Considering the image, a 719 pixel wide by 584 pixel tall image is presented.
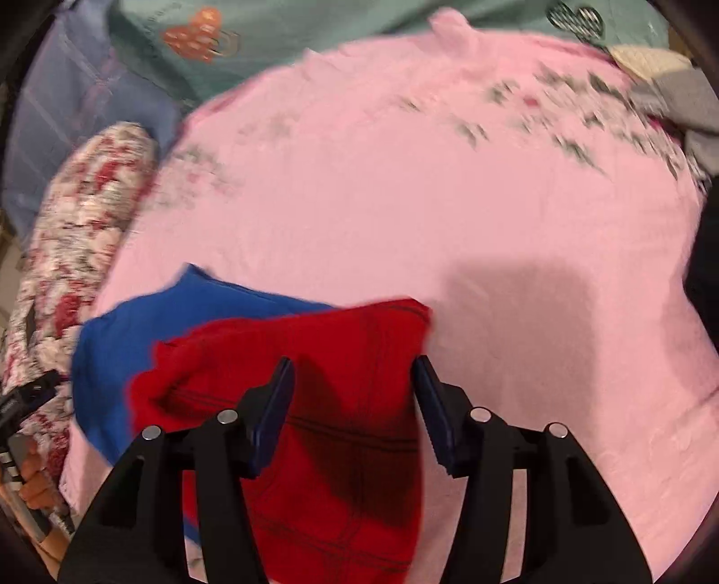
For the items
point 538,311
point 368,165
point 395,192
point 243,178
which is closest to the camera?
point 538,311

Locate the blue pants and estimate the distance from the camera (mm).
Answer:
(134, 341), 216 mm

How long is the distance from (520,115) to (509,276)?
199mm

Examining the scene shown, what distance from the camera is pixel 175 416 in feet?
0.448

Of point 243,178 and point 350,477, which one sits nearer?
point 350,477

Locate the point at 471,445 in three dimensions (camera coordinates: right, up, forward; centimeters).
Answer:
(3.3, -4.5, 6.7)

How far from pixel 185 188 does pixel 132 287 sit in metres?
0.170

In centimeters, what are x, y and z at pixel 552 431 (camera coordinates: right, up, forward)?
(6.1, -4.3, 6.1)

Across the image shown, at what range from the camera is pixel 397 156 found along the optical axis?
0.227 meters

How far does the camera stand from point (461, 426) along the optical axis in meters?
0.072

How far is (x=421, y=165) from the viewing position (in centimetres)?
21.4

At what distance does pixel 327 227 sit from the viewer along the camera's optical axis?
215mm

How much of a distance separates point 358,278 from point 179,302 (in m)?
0.158

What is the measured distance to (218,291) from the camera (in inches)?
7.63

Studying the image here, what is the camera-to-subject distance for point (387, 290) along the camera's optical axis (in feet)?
0.568

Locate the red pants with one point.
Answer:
(314, 404)

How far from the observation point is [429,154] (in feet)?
0.711

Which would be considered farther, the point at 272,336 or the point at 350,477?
the point at 272,336

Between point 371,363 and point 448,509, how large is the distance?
0.087 metres
